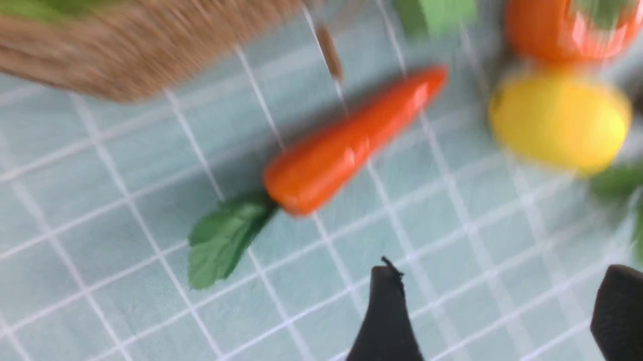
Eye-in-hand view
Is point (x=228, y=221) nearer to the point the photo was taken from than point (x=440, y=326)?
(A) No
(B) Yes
B
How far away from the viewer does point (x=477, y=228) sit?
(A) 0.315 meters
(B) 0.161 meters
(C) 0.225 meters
A
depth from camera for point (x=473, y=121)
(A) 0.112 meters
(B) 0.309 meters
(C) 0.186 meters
B
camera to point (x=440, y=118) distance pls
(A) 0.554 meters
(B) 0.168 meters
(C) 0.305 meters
C
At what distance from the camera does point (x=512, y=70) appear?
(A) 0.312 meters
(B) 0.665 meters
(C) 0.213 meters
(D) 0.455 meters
A
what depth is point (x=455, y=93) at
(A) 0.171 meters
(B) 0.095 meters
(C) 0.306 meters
C
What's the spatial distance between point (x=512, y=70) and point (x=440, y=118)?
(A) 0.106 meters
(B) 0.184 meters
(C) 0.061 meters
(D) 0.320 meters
C
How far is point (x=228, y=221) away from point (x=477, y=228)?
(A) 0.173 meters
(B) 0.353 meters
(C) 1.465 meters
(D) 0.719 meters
A
